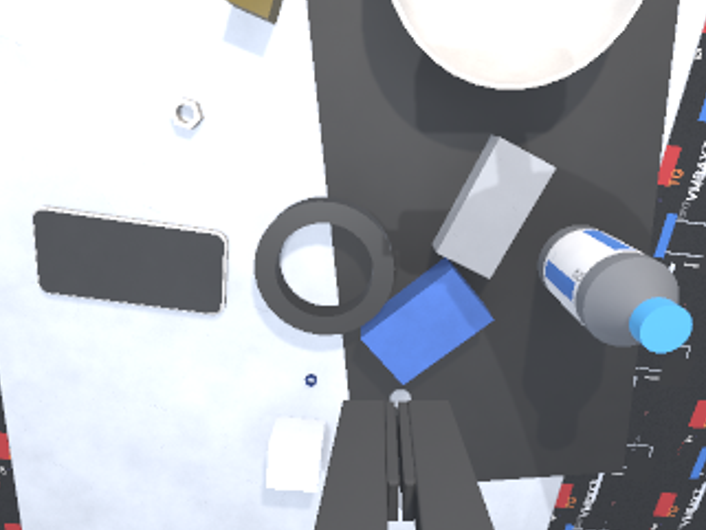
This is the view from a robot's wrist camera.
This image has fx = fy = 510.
Q: which is nearer, the phone at (130, 260) or the bottle at (614, 289)
A: the bottle B: the phone
A: A: the bottle
Q: How far is the bottle at (614, 289) away from the block at (425, 322)?
A: 6.5 centimetres B: 3.0 centimetres C: 14.1 centimetres D: 1.4 centimetres
A: C: 14.1 centimetres
Q: What distance separates pixel (289, 502) from the nut at (196, 113)?
A: 61.4 centimetres B: 21.6 centimetres C: 103.6 centimetres D: 36.4 centimetres
A: D: 36.4 centimetres
Q: I need the actual distance from pixel (322, 407) to the phone at (130, 260), not the on-screen one.
A: 33.4 centimetres B: 20.4 centimetres
A: B: 20.4 centimetres
Q: Please estimate how far pixel (322, 326) lies from pixel (293, 319).
A: 7.0 centimetres B: 4.0 centimetres C: 2.3 centimetres
A: C: 2.3 centimetres
Q: Give me the depth of the nut at (196, 113).
A: 277.2 centimetres B: 38.1 centimetres C: 73.8 centimetres D: 143.0 centimetres
A: B: 38.1 centimetres
Q: What is the distance between pixel (522, 302) and pixel (557, 388), measured point to point?
A: 9.3 centimetres B: 13.4 centimetres
A: A: 9.3 centimetres
